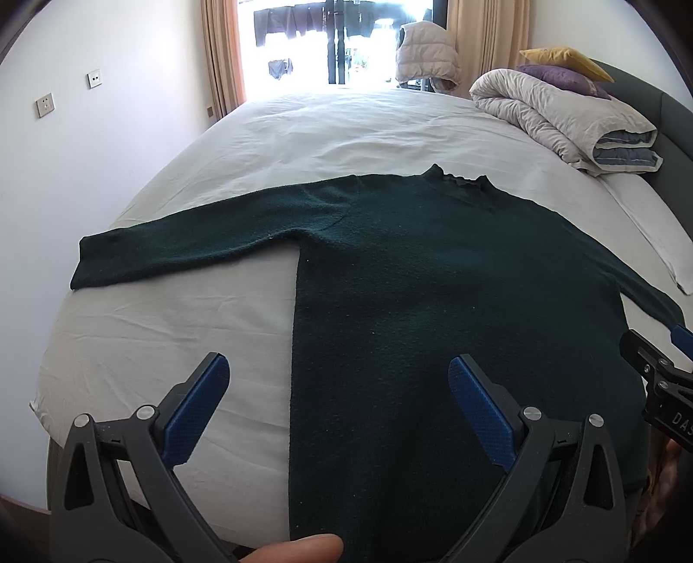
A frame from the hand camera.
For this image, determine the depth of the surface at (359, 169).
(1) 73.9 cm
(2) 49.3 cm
(2)
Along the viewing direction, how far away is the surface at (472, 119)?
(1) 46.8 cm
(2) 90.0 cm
(2)
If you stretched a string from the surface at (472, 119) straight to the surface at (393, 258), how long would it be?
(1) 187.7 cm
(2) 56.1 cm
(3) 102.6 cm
(3)
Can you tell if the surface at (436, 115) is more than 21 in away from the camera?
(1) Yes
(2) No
(1)
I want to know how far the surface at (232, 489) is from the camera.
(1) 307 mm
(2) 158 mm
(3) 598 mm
(2)
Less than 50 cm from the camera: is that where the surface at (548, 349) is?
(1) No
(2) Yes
(2)
